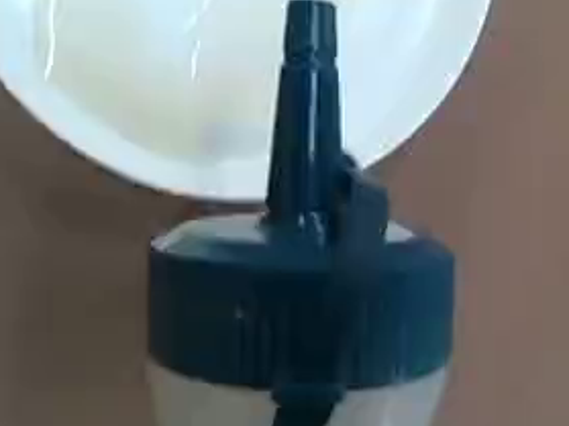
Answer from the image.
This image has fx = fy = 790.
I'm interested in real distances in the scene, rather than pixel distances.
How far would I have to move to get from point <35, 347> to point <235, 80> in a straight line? around 11.1 cm
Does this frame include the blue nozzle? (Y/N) Y
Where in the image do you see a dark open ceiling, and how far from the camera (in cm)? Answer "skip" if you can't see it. skip
